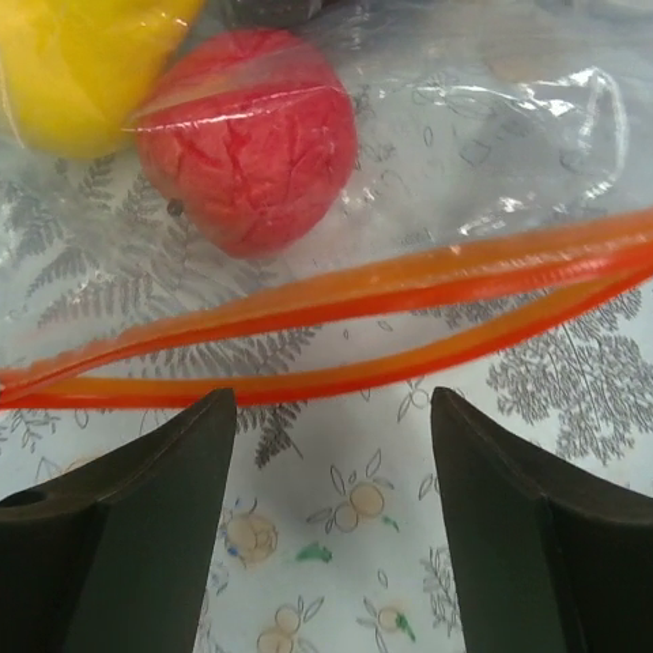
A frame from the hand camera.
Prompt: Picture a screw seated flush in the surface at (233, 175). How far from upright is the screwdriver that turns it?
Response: 21 deg

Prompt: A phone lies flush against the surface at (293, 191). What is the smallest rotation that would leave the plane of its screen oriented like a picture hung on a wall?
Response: 49 deg

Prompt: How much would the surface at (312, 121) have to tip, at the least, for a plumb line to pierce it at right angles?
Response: 25 deg

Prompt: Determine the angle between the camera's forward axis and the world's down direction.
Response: 6 deg

